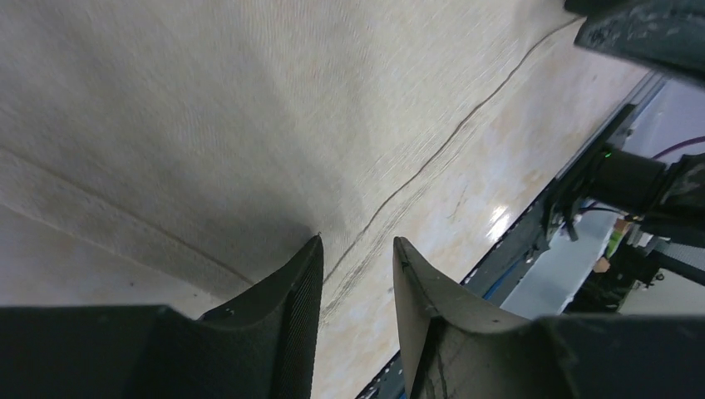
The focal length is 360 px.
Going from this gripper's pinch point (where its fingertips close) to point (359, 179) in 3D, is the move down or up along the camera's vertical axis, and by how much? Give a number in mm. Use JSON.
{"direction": "up", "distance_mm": 28}

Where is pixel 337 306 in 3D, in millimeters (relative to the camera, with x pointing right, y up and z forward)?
(-11, -56, 189)

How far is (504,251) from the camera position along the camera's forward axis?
1.124ft

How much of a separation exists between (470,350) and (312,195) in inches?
3.95

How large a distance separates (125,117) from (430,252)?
0.19 metres

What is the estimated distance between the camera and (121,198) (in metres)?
0.09

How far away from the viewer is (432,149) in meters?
0.18

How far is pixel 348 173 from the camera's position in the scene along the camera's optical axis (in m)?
0.15

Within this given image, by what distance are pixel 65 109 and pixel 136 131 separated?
15mm

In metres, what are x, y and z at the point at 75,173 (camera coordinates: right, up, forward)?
(-0.068, 0.006, 0.085)

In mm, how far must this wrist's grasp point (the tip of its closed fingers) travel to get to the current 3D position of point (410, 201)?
53

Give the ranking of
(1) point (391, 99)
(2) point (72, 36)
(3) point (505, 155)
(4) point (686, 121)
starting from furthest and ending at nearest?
(4) point (686, 121)
(3) point (505, 155)
(1) point (391, 99)
(2) point (72, 36)

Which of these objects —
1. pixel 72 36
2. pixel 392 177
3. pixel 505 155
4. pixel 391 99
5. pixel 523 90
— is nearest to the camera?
pixel 72 36

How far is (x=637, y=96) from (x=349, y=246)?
0.47m

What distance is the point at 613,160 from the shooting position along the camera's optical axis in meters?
0.39

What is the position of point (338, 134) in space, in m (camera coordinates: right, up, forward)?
(-0.007, 0.025, 0.135)

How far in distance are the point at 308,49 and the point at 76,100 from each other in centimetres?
6.3

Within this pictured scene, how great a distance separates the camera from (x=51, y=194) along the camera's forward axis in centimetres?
8.4

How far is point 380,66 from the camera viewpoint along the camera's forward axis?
0.442ft

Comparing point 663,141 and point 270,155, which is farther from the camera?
point 663,141

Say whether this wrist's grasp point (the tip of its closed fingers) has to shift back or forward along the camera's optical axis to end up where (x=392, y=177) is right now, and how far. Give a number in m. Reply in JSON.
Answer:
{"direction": "forward", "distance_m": 0.021}

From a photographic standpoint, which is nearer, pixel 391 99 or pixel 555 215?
pixel 391 99

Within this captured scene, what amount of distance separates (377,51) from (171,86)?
0.236ft

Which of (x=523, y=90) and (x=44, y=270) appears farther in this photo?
(x=523, y=90)

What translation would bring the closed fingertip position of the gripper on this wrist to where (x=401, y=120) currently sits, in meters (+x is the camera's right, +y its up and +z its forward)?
(0.019, 0.054, 0.007)

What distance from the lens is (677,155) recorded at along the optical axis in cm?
62.3

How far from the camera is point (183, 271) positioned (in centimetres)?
11.6
